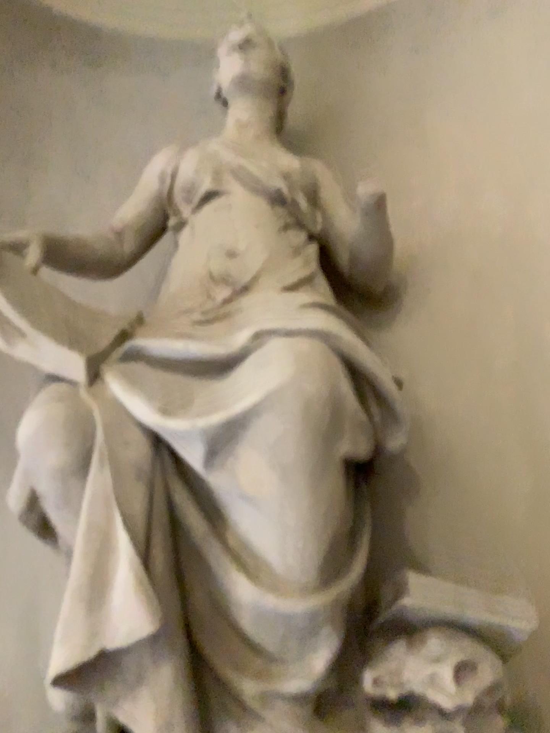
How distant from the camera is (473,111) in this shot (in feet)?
9.23

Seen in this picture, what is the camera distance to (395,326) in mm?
2684

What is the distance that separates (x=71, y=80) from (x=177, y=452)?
8.99 ft

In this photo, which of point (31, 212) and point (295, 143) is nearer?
point (31, 212)

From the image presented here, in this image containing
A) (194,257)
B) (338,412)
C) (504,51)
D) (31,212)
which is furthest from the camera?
(31,212)

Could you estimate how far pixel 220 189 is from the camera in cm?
234

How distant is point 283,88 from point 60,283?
1.39 meters

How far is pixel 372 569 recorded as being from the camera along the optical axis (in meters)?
2.16

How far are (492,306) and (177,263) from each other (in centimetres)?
128

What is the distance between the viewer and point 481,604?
5.18ft

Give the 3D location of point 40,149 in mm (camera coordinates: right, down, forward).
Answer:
(-1216, -1111, 3111)

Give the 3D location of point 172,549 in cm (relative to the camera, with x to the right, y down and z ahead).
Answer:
(-26, 47, 152)

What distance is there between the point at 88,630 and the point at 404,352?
174cm

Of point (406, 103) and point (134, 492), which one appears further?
point (406, 103)

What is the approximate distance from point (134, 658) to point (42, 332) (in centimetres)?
86

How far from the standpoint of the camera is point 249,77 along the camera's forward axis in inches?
104

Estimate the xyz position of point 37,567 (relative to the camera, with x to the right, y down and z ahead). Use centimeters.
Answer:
(-94, 80, 238)

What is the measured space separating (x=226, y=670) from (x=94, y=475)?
1.90 ft

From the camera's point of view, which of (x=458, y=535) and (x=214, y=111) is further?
(x=214, y=111)

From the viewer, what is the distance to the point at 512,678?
6.55 ft

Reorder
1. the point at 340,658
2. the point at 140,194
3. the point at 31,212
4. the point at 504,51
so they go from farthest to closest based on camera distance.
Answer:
1. the point at 31,212
2. the point at 504,51
3. the point at 140,194
4. the point at 340,658

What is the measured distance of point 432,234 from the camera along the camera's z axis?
2.73 m

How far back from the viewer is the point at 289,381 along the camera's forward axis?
1.35 meters
